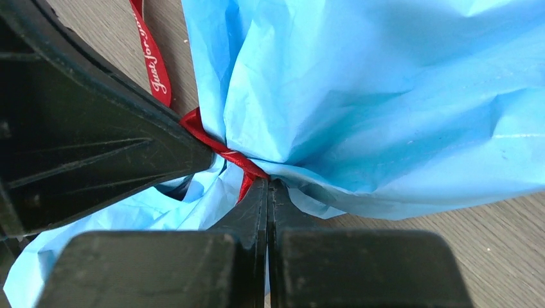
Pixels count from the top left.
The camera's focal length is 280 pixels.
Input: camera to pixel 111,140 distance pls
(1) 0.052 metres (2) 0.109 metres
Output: (2) 0.109 metres
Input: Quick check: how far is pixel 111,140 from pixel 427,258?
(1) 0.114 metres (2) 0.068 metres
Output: (1) 0.114 metres
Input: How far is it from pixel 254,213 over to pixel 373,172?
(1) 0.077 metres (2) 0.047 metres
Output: (2) 0.047 metres
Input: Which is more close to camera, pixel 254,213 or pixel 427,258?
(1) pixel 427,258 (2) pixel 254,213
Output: (1) pixel 427,258
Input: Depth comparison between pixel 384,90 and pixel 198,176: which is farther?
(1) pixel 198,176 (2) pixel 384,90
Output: (1) pixel 198,176
